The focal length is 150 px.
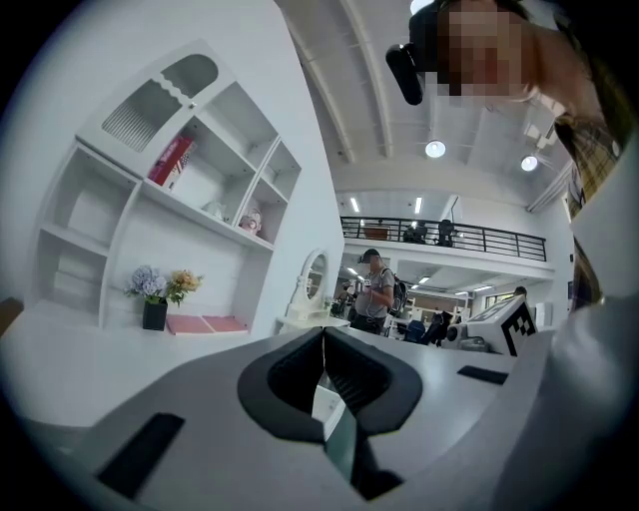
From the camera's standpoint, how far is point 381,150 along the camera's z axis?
4.71m

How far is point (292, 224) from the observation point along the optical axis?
1.32m

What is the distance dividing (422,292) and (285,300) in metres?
6.13

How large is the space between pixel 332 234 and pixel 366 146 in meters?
4.71

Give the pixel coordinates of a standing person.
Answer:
(377, 290)

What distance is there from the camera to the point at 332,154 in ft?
17.02

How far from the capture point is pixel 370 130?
13.481ft

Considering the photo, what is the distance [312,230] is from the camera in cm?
165.9

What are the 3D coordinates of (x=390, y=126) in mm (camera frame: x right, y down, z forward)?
(2289, -4176, 3768)

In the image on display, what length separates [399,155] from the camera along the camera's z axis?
4648mm

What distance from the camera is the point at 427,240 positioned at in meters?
3.92

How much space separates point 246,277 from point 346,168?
5957 mm

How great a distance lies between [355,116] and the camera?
3.78 meters

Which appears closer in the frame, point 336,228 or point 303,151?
point 303,151

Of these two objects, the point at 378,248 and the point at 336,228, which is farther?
the point at 378,248

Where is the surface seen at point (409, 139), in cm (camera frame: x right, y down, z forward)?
(302.6, -391.0, 393.3)

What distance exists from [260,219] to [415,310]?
6.49 m
